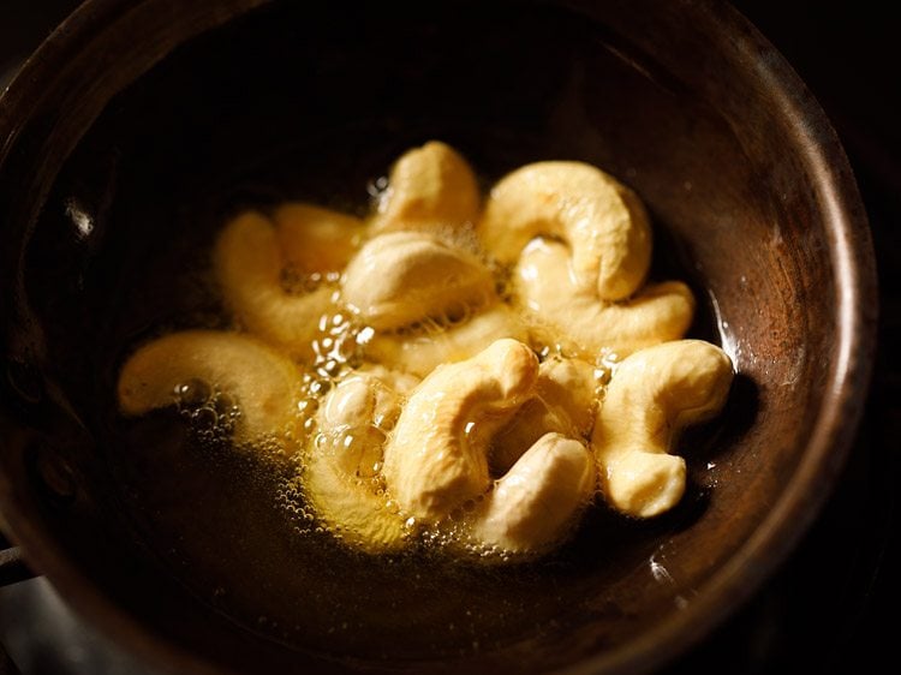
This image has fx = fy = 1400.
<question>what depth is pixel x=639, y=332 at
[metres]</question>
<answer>About 0.199 metres</answer>
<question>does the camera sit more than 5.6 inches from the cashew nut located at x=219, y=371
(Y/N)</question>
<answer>Y</answer>
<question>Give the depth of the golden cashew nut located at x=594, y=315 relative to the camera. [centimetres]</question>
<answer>About 20.2 centimetres</answer>
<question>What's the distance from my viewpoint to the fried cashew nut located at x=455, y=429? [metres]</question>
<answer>About 0.183 metres</answer>
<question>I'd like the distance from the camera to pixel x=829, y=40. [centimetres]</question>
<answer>About 24.3 centimetres</answer>
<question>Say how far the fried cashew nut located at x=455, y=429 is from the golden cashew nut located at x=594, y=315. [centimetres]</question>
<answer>About 3.1 centimetres</answer>
